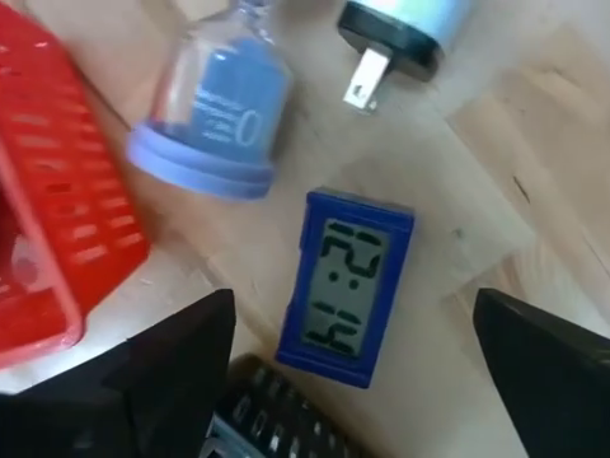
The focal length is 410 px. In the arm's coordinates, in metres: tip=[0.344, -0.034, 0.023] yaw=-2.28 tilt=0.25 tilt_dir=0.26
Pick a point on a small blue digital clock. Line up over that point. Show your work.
Small blue digital clock: pixel (343, 302)
Spot straight below the gripper: (366, 279)
Offset right in the image ≈ -0.006 m
Offset up in the image ≈ -0.008 m
Image right, in the arm's axes = (cos(yaw), sin(yaw)) = (cos(-2.28), sin(-2.28)) = (-0.651, -0.759)
Image up, in the arm's axes = (-sin(yaw), cos(yaw)) = (0.759, -0.651)
Move = offset right × image right + offset up × image up = -0.006 × (-0.651, -0.759) + (-0.008) × (0.759, -0.651) = (-0.002, 0.010) m
New position = tip + move = (0.344, -0.034) + (-0.002, 0.010) = (0.342, -0.024) m
Distance to move = √((-0.002)² + 0.010²) = 0.010 m
Already lined up (within 0.02 m)? 0.010 < 0.02, so yes
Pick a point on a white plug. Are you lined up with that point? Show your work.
White plug: pixel (399, 31)
Spot straight below the gripper: (366, 279)
Offset right in the image ≈ 0.009 m
Offset up in the image ≈ 0.068 m
Image right, in the arm's axes = (cos(yaw), sin(yaw)) = (cos(-2.28), sin(-2.28)) = (-0.651, -0.759)
Image up, in the arm's axes = (-sin(yaw), cos(yaw)) = (0.759, -0.651)
Move = offset right × image right + offset up × image up = 0.009 × (-0.651, -0.759) + 0.068 × (0.759, -0.651) = (0.046, -0.051) m
New position = tip + move = (0.344, -0.034) + (0.046, -0.051) = (0.390, -0.085) m
Distance to move = √(0.046² + (-0.051)²) = 0.069 m
Lined up (within 0.02 m)? 0.069 ≥ 0.02, so no
